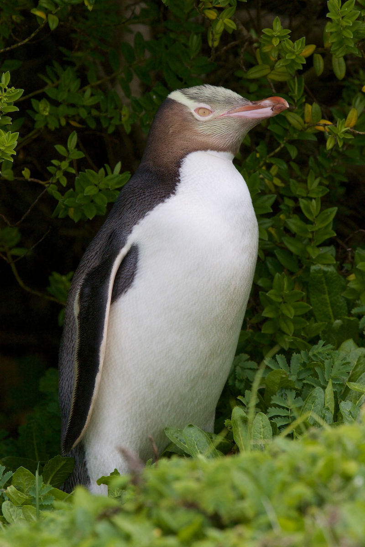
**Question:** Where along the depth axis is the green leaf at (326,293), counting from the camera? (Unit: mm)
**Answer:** Depth: 1190 mm.

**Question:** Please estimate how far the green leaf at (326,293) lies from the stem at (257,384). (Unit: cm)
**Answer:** roughly 34.2 cm

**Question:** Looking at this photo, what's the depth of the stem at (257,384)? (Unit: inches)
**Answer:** It's about 34.6 in away.

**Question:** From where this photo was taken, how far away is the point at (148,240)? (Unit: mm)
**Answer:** It's about 975 mm away.

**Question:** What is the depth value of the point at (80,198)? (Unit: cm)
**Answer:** Its depth is about 114.1 cm.

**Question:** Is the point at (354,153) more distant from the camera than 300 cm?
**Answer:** no

